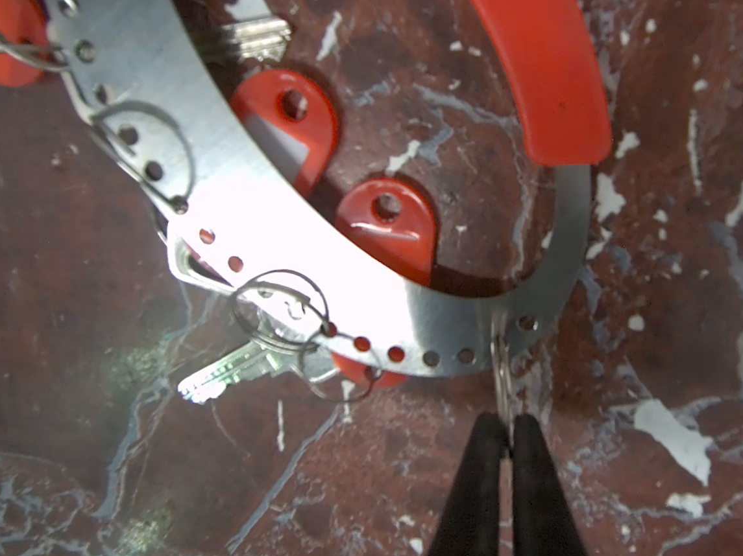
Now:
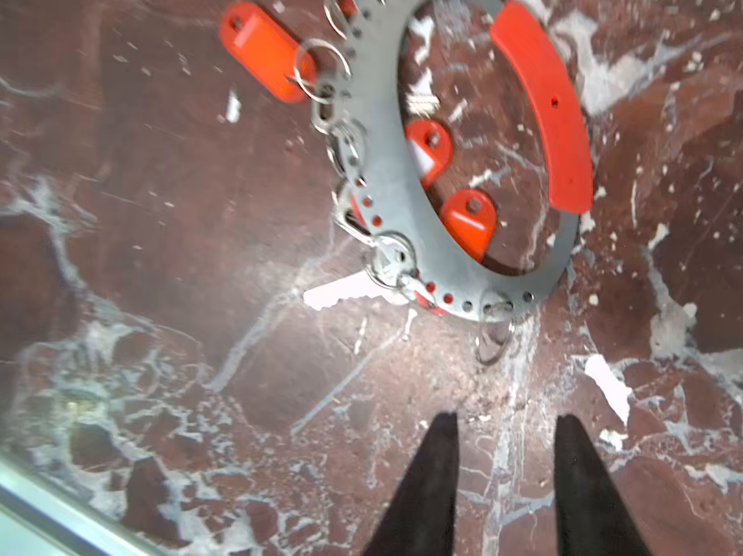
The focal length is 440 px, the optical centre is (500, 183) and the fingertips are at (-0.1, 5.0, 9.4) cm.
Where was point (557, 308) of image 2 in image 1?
[576, 344]
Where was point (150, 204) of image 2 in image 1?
out of view
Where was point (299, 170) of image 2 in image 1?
[92, 201]
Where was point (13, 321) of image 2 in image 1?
out of view
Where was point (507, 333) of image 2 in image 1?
[501, 382]
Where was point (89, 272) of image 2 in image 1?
out of view
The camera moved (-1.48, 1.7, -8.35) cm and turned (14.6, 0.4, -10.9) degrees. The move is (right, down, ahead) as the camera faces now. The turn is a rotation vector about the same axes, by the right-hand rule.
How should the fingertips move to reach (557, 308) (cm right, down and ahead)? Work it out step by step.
Match in image 1: (576, 344)
Lens distortion: small
Without the rotation = (576, 344) rotated by (-14.6, -0.4, 10.9) degrees = (536, 501)
Disparity in y = 501 - 308 = 193 px
Pixels from centre = 501 - 183 = 318 px
Depth = (focal length · move down - pixels from centre · move ahead) / disparity = (440 · 1.7 - 318 · (-8.35)) / 193 = (748 - (-2655.3)) / 193 = 3403.3 / 193 = 17.6 cm
Right of the camera ≈ 2.3 cm
Down from the camera ≈ 4.7 cm
From the fingertips = (right, down, depth) - fingertips = (2.3, 4.7, 17.6) - (-0.1, 5.0, 9.4) = (2.4, -0.3, 8.2) cm
Is that point where the fingertips would close? no
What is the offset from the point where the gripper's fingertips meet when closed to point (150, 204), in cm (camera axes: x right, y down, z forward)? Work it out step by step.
Match in image 1: out of view, so can't triangulate
Depth by eye ≈ 19.3 cm
Right of the camera = (x - centre x) · depth / focal length = (150 - 500) · 19.3 / 440 = -15.4 cm
Down from the camera = (y - centre y) · depth / focal length = (204 - 183) · 19.3 / 440 = 0.9 cm
From the fingertips = (right, down, depth) - fingertips = (-15.4, 0.9, 19.3) - (-0.1, 5.0, 9.4) = (-15.3, -4.1, 9.9) cm
Is that point where the fingertips would close? no
